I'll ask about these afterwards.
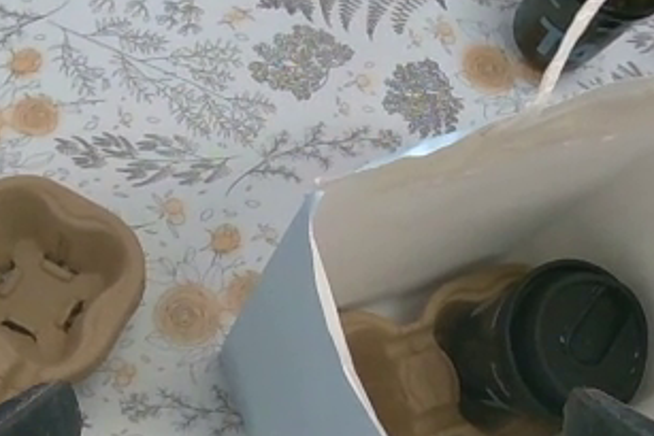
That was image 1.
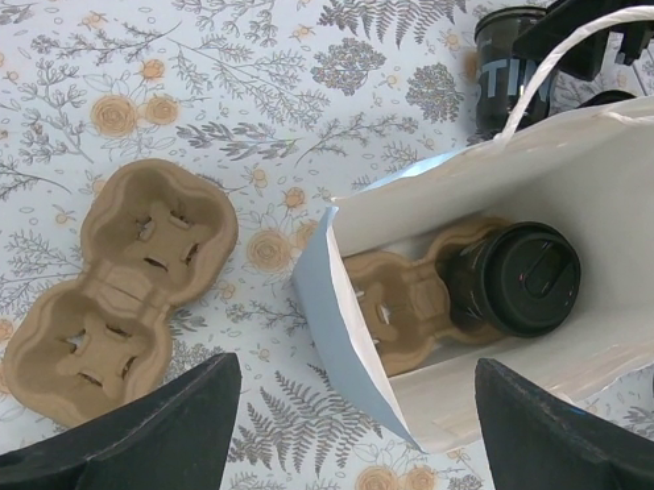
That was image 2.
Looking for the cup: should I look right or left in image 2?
right
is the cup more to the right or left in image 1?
right
